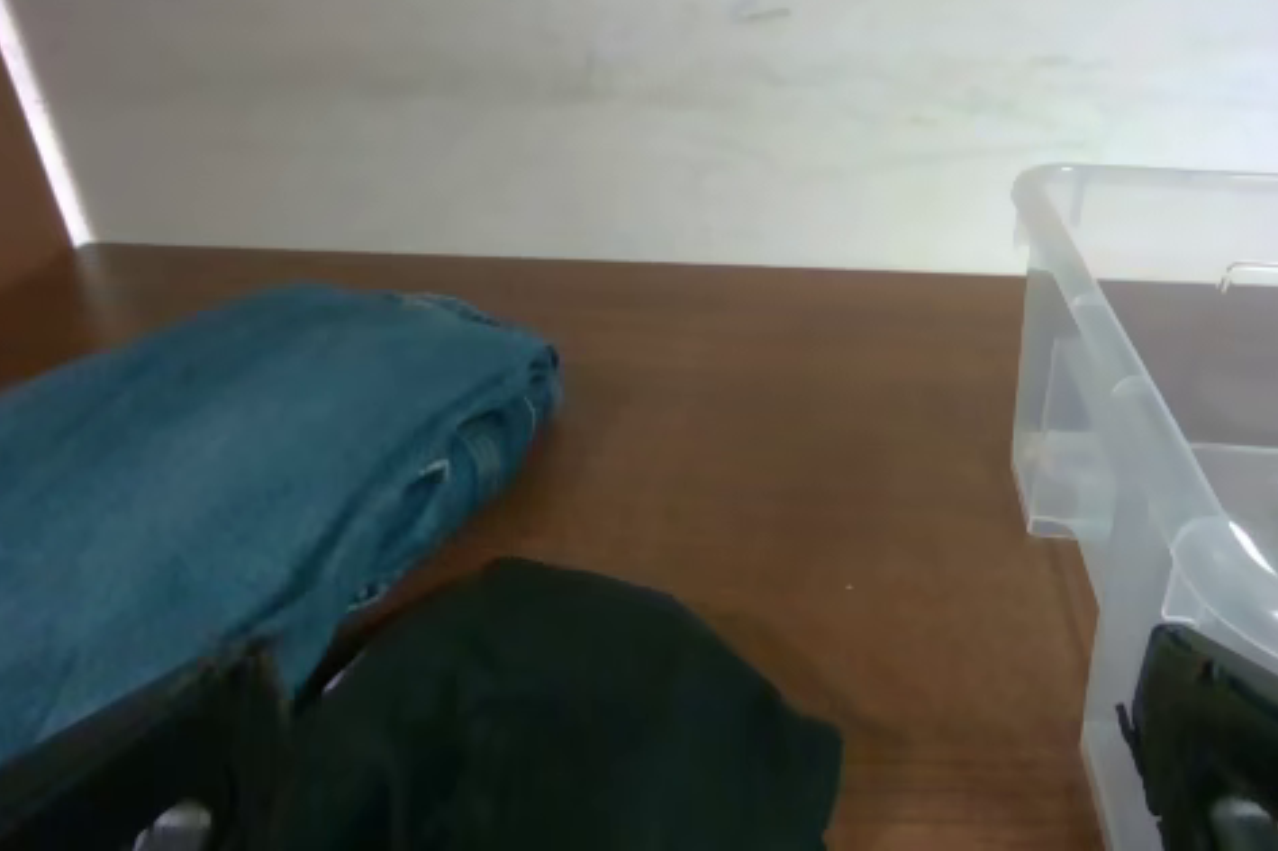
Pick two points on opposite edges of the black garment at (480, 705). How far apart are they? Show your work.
True size ≈ 13.2 cm
Edges: (314, 705), (784, 705)
Apparent size = 784 - 314 = 470 px
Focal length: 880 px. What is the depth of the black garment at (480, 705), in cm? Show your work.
Distance from the camera = focal length * true size / apparent size = 880 * 13.2 / 470 = 24.7 cm
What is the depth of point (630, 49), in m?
0.565
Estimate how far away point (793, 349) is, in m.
0.524
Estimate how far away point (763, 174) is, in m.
0.598
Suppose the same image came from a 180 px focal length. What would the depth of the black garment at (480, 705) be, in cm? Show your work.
Distance from the camera = focal length * true size / apparent size = 180 * 13.2 / 470 = 5.1 cm
